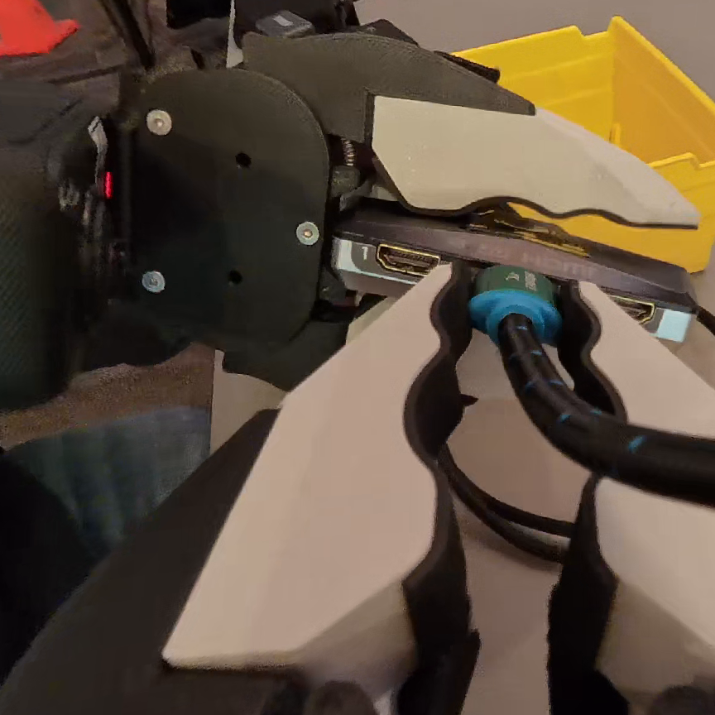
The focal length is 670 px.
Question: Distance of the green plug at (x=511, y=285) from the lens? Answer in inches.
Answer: 5.2 inches

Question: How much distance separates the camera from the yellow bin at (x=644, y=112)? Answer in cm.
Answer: 46.5 centimeters

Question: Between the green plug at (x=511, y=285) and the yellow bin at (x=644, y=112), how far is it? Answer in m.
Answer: 0.418 meters

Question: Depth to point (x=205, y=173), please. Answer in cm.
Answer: 17.9 centimeters

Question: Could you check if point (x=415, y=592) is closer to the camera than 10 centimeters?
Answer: yes

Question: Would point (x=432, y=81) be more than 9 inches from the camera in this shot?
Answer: no

